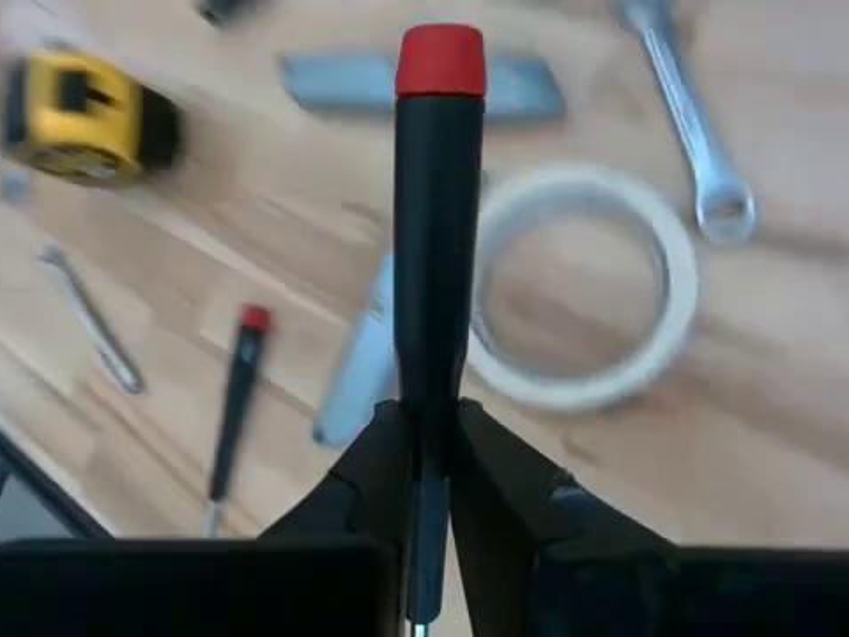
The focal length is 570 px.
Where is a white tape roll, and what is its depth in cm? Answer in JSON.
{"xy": [536, 195], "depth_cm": 26.1}
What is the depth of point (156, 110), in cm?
33.5
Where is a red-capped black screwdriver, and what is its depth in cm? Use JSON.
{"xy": [257, 317], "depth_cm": 31.5}
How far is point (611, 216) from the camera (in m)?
0.245
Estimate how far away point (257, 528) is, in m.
0.310
